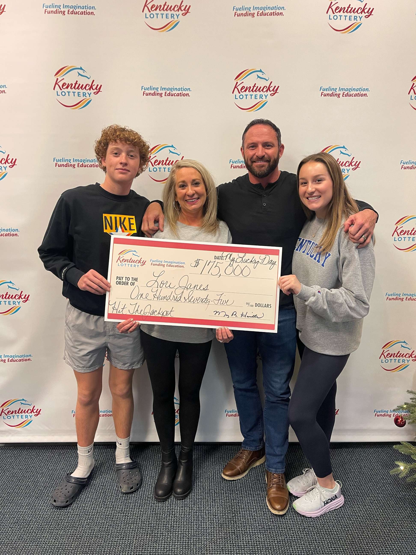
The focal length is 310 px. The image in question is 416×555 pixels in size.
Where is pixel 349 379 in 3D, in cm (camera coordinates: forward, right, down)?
(214, 96, 70)

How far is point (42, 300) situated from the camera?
78.8 inches

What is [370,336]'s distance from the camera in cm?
209

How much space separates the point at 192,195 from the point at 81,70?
1.07 meters

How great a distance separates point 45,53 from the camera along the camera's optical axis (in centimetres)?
176

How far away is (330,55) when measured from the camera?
1.79 meters

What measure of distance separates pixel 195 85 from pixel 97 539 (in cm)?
241

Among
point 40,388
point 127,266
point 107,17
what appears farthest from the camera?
point 40,388

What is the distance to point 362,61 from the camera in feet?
5.91

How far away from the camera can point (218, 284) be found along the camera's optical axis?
1.47 metres

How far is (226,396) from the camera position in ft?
6.93

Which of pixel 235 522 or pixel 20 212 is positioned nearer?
pixel 235 522

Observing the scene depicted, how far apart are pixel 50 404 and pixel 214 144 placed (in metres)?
1.98

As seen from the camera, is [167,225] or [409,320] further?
[409,320]

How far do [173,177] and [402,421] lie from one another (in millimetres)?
1917

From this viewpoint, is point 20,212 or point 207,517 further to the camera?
point 20,212

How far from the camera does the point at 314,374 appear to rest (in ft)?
4.85

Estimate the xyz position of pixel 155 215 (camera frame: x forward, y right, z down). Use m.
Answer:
(1.56, -0.26, -0.31)

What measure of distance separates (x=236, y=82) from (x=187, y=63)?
30 centimetres

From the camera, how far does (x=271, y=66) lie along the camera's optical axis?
179cm

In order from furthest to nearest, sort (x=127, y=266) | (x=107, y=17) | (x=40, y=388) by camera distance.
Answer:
(x=40, y=388) > (x=107, y=17) > (x=127, y=266)

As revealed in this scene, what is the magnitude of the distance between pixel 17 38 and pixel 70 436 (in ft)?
7.99

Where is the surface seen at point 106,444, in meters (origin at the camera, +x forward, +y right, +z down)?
(2.13, -0.69, 1.13)
